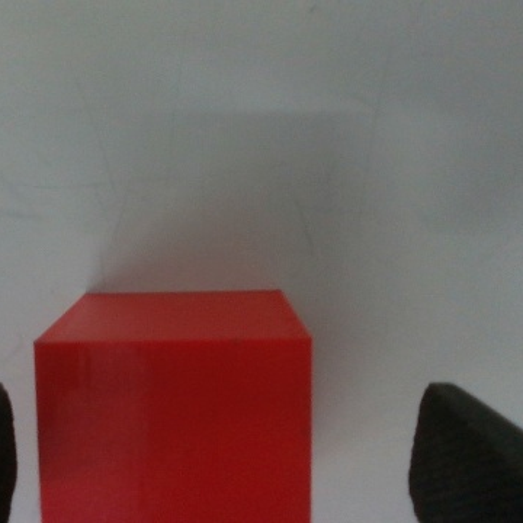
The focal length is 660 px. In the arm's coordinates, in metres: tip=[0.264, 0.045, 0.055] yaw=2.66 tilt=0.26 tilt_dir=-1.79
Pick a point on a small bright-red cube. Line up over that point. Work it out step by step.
Small bright-red cube: at (173, 404)
Going straight down, the gripper lands at: (214, 435)
Gap right in the picture: about -0.007 m
Gap up in the picture: about 0.007 m
Picture right, in the arm's axes = (cos(yaw), sin(yaw)) = (cos(2.66), sin(2.66)) = (-0.886, 0.463)
Picture up, in the arm's axes = (-sin(yaw), cos(yaw)) = (-0.463, -0.886)
Move = gap right * picture right + gap up * picture up = -0.007 * (-0.886, 0.463) + 0.007 * (-0.463, -0.886) = (0.003, -0.009) m
Goal = tip + move = (0.264, 0.045) + (0.003, -0.009) = (0.267, 0.036) m
Distance to move = sqrt(0.003^2 + (-0.009)^2) = 0.009 m
Lined up to begin with (within 0.02 m)? 0.009 < 0.02, so yes
